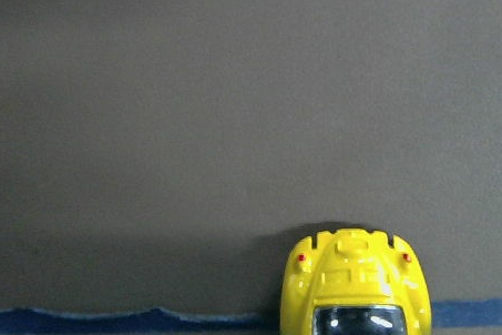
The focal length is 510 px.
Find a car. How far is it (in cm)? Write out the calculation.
Location: (355, 301)
Endpoints: (282, 299), (429, 299)
Size in the image = 429 - 282 = 147 px
Real size ≈ 4.5 cm
Distance from the camera = focal length × real size / size in the image = 510 × 4.5 / 147 = 15.6 cm
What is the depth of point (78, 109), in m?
0.18
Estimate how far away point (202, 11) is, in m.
0.18
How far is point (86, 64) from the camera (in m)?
0.18
